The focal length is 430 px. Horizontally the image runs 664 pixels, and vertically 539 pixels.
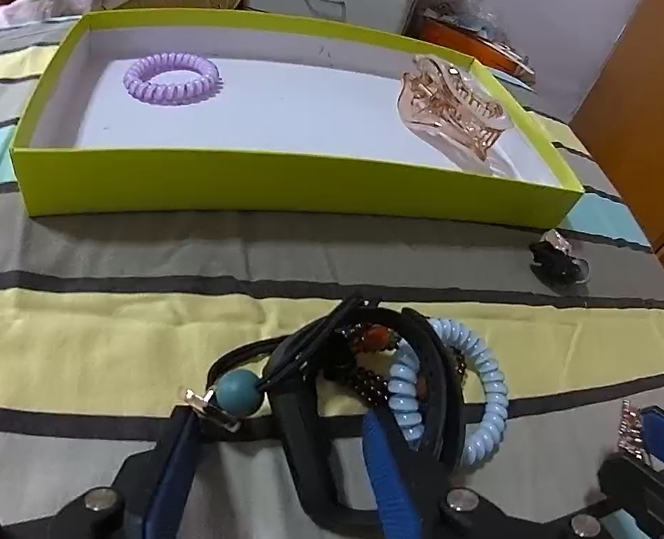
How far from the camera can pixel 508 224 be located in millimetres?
223

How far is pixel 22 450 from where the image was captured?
0.095 m

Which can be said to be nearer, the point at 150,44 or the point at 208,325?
the point at 208,325

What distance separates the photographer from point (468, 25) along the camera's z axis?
1.089 m

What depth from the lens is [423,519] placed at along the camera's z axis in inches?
2.83

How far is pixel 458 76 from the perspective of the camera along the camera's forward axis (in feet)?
0.812

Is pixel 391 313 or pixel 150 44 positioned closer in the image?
pixel 391 313

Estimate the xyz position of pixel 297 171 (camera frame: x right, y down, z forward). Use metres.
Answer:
(-0.013, -0.037, 0.160)

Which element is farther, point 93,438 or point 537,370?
point 537,370

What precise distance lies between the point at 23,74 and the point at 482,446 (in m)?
0.311

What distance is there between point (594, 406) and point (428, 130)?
0.562ft

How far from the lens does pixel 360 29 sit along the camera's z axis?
0.262 metres

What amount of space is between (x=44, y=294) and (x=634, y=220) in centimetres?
39.5

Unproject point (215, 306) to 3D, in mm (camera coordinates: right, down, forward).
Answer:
(-40, 13, 144)

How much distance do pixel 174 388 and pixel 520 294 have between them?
0.158m

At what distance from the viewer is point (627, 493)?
0.110m

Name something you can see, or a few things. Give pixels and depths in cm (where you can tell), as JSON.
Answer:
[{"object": "beaded bracelet", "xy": [367, 377]}, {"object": "teal-bead hair tie", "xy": [240, 391]}, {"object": "lime-green box", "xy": [286, 184], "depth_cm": 16.4}, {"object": "big black clip", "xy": [311, 455], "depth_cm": 10.6}, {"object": "light blue spiral tie", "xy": [494, 406]}, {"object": "purple spiral hair tie", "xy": [171, 79]}]

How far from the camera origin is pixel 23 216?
0.141m
